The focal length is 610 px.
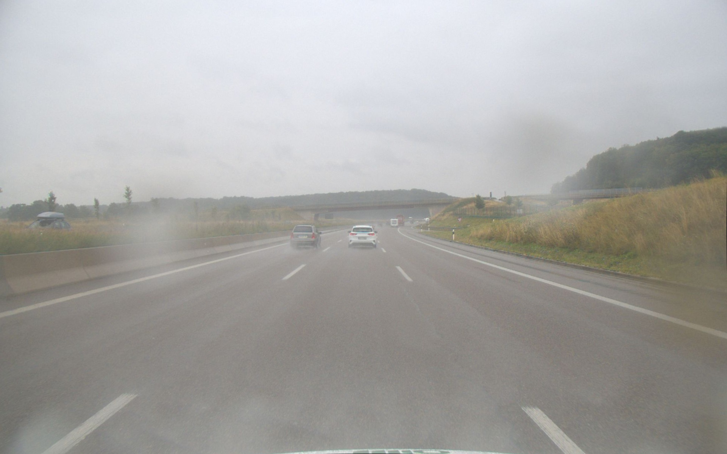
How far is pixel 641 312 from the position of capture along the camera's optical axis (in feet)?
35.7

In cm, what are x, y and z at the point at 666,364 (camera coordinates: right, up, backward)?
(334, -152, -687)

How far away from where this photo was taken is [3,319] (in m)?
9.83

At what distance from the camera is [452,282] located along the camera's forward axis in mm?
16529

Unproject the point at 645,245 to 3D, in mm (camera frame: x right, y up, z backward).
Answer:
(11523, -873, -25482)

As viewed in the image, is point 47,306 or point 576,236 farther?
point 576,236

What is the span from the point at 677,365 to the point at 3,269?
473 inches

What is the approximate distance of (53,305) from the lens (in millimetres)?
11155

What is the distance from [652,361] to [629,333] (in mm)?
1839

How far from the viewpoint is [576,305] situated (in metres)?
11.8

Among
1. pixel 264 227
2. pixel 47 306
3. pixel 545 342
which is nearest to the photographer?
pixel 545 342

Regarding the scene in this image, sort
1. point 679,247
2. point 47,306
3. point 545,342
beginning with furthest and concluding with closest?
point 679,247
point 47,306
point 545,342

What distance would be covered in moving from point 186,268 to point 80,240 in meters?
4.32

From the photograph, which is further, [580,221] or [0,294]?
[580,221]

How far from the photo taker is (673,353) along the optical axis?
7.44 m

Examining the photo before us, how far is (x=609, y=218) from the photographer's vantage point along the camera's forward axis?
3310 cm

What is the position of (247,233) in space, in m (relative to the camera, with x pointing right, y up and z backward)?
(-7.96, -0.65, -39.98)

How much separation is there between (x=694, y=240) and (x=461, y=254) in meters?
11.8

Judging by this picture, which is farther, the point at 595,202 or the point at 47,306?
the point at 595,202

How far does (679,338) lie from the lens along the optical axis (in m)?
8.46

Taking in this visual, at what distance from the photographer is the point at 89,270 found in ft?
52.1

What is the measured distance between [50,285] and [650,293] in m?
13.8

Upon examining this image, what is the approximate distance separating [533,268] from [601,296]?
896 centimetres
